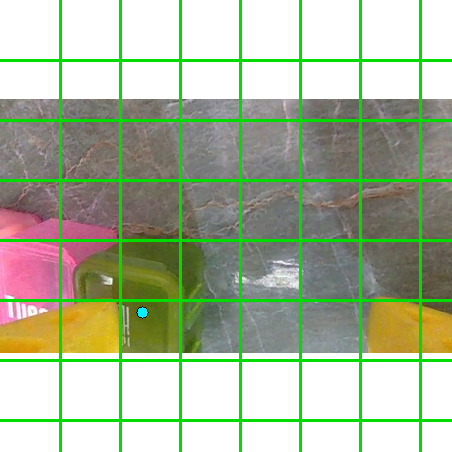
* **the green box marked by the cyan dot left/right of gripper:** left
